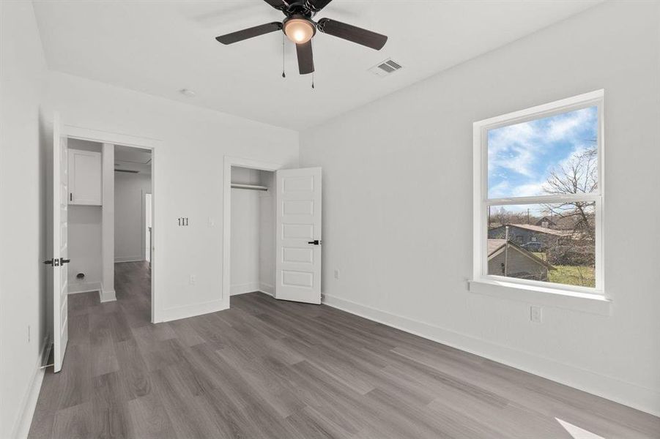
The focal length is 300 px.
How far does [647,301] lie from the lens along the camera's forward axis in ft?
6.61

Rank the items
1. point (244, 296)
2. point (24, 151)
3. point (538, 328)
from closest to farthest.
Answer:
point (24, 151) < point (538, 328) < point (244, 296)

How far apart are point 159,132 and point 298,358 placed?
3.23 m

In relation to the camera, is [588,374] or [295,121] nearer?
[588,374]

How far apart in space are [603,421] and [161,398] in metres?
3.00

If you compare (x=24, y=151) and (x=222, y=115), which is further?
(x=222, y=115)

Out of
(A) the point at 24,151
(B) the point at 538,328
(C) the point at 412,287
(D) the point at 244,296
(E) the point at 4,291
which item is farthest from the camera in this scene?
(D) the point at 244,296

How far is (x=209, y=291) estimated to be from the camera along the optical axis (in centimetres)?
420

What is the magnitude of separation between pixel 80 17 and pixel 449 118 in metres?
3.33

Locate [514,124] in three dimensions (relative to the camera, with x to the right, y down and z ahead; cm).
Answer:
(175, -90, 281)

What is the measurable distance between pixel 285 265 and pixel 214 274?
1089mm

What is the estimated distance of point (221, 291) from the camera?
170 inches

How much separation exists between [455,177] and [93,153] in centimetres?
579

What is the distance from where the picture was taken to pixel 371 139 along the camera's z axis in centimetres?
398

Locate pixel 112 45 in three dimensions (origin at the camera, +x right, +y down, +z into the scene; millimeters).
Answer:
(-1955, -1563, 2674)

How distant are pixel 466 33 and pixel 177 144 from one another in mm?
3537

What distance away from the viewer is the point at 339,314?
13.5 ft

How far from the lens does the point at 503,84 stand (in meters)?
2.74

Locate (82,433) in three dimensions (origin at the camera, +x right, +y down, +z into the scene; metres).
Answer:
(-1.50, 1.30, 1.80)

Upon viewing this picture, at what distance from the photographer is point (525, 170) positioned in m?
2.76

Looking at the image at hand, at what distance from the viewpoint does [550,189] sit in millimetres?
2600

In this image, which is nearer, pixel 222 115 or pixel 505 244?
pixel 505 244

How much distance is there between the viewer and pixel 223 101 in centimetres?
391
